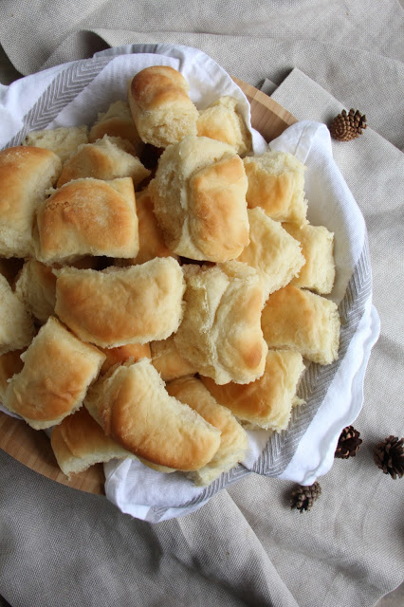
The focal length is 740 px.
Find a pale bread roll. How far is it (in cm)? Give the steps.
Position in the image: (151, 418)
Opposite edges: (98, 381), (210, 460)
Size in pixels = sqrt((210 - 98)^2 + (460 - 381)^2) = 137 px
Real size ≈ 7.9 cm
Depth = focal length * real size / size in pixels = 740 * 7.9 / 137 = 42.7 cm
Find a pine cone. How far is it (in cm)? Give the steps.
Position in the image: (347, 125)
Opposite edges: (331, 135), (365, 116)
Size in pixels = sqrt((365 - 331)^2 + (135 - 116)^2) = 39 px
Real size ≈ 3.0 cm
Depth = focal length * real size / size in pixels = 740 * 3.0 / 39 = 56.9 cm
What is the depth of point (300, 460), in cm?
49.0
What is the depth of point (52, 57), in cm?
53.9
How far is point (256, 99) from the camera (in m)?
0.511
